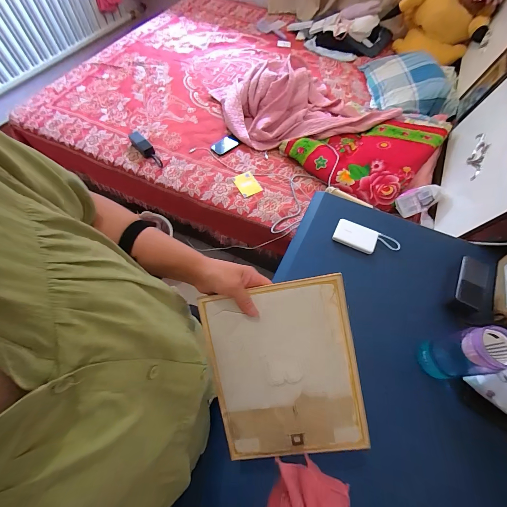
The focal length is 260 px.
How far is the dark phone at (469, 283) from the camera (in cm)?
57.1
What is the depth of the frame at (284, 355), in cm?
37.8
